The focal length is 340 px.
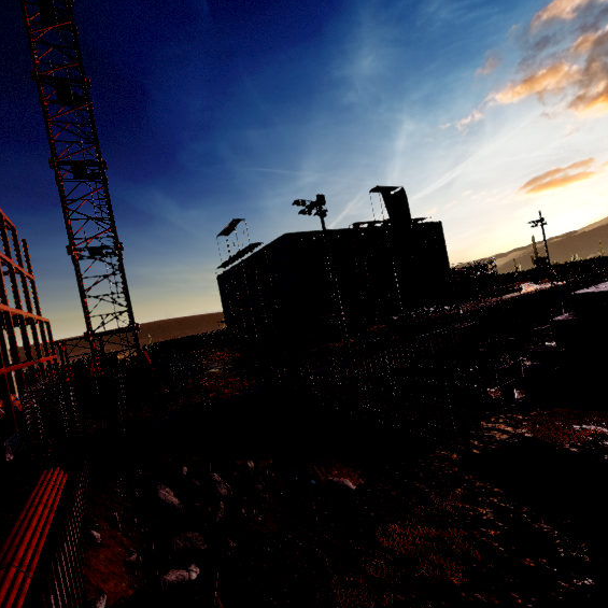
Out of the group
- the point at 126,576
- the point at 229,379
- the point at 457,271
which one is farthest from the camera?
the point at 457,271

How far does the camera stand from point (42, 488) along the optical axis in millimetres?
9438

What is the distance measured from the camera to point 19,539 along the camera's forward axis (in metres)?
6.97

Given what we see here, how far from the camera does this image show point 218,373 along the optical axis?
91.4ft

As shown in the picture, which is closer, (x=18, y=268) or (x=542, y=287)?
(x=18, y=268)

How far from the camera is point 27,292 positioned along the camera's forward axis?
101 feet

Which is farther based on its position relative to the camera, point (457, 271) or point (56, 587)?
point (457, 271)

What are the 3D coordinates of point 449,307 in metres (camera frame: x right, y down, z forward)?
(11.96, 0.32, 28.17)

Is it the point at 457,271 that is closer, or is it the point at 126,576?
the point at 126,576

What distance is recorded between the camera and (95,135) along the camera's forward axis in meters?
20.9

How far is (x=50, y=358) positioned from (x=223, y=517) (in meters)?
30.2

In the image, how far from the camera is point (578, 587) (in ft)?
14.4

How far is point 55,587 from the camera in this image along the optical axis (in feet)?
23.2

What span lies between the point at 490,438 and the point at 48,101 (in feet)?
96.9

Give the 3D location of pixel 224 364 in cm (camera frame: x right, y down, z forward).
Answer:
(-764, 587, 3322)

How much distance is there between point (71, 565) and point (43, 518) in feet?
6.22

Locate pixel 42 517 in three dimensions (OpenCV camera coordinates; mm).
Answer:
(-6095, 4989, 8031)

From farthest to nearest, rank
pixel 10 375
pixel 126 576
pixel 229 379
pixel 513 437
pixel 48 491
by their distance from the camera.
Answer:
1. pixel 10 375
2. pixel 229 379
3. pixel 126 576
4. pixel 48 491
5. pixel 513 437

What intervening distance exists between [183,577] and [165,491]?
3.96 metres

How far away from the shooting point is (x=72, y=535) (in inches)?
380

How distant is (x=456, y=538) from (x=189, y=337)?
179ft

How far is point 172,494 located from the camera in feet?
45.7

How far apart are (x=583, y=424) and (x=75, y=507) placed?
14.5 meters
